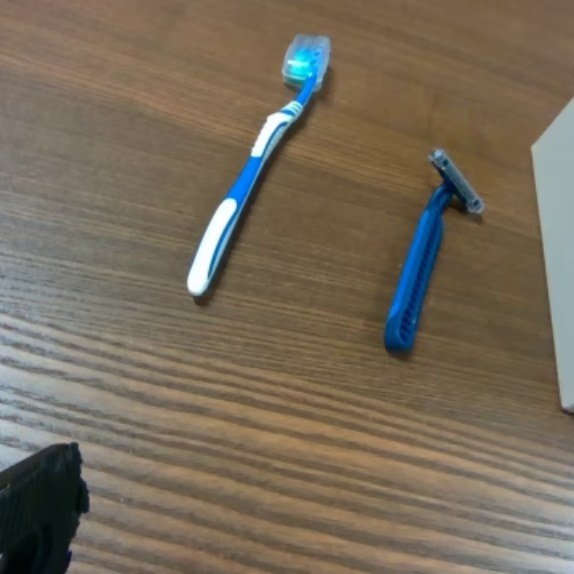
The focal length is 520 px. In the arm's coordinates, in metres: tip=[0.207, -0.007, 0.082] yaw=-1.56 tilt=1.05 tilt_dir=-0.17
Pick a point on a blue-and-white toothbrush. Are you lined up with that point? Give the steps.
Blue-and-white toothbrush: pixel (307, 55)
Where the gripper would land if lowered vertically: (243, 535)
Error right in the image ≈ 0.011 m
Error up in the image ≈ 0.253 m
Image right, in the arm's axes = (cos(yaw), sin(yaw)) = (cos(-1.56), sin(-1.56)) = (0.011, -1.000)
Image up, in the arm's axes = (-sin(yaw), cos(yaw)) = (1.000, 0.011)
Move = error right * image right + error up * image up = 0.011 * (0.011, -1.000) + 0.253 * (1.000, 0.011) = (0.253, -0.008) m
Goal = tip + move = (0.207, -0.007) + (0.253, -0.008) = (0.460, -0.015) m
Length of the move = sqrt(0.253^2 + (-0.008)^2) = 0.253 m
Lined up (within 0.02 m)? 0.253 >= 0.02, so no
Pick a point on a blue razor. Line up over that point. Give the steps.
Blue razor: pixel (406, 307)
Where the gripper would land if lowered vertically: (243, 535)
Error right in the image ≈ 0.062 m
Error up in the image ≈ 0.093 m
Image right, in the arm's axes = (cos(yaw), sin(yaw)) = (cos(-1.56), sin(-1.56)) = (0.011, -1.000)
Image up, in the arm's axes = (-sin(yaw), cos(yaw)) = (1.000, 0.011)
Move = error right * image right + error up * image up = 0.062 * (0.011, -1.000) + 0.093 * (1.000, 0.011) = (0.094, -0.061) m
Goal = tip + move = (0.207, -0.007) + (0.094, -0.061) = (0.301, -0.068) m
Length of the move = sqrt(0.094^2 + (-0.061)^2) = 0.112 m
Lined up to begin with (within 0.02 m)? 0.112 >= 0.02, so no
